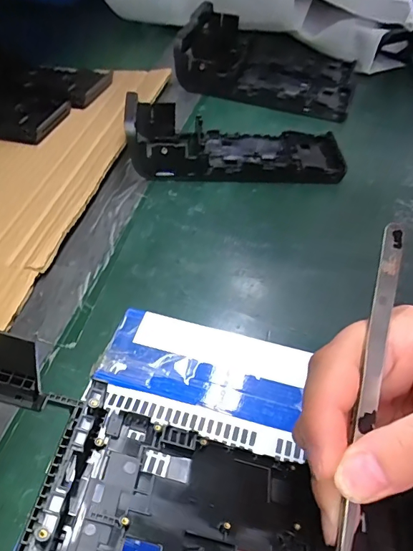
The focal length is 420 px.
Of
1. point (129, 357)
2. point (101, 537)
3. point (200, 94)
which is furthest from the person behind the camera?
point (200, 94)

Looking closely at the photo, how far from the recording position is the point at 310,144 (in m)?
0.50

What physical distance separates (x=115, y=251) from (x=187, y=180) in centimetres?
12.2

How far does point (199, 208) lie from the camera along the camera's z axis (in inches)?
16.13

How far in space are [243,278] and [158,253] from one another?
74 millimetres

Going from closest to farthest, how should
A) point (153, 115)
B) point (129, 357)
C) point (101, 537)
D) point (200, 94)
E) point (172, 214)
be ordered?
point (101, 537) → point (129, 357) → point (172, 214) → point (153, 115) → point (200, 94)

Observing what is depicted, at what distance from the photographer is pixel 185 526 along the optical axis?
132 millimetres

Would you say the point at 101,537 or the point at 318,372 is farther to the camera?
the point at 318,372

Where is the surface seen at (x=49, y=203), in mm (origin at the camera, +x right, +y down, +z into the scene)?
(-143, -59, 383)

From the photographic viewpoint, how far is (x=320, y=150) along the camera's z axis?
0.49 metres

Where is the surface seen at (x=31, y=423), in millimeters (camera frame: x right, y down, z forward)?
(-108, 91, 232)

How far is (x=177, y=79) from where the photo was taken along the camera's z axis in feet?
1.91

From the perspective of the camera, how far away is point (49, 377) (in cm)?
26.0

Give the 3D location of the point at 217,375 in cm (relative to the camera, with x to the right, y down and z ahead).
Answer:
(0.6, 6.7, 26.5)

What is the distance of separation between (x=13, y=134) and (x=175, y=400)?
0.37 metres

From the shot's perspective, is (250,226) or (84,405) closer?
(84,405)

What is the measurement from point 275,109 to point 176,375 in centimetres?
40.8

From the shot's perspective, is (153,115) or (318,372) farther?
(153,115)

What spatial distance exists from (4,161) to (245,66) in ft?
1.15

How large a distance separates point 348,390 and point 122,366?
0.527 ft

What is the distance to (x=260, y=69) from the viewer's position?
63.1 cm

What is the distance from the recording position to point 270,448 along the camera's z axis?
0.749 feet

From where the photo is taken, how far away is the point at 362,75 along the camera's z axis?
66.7 centimetres
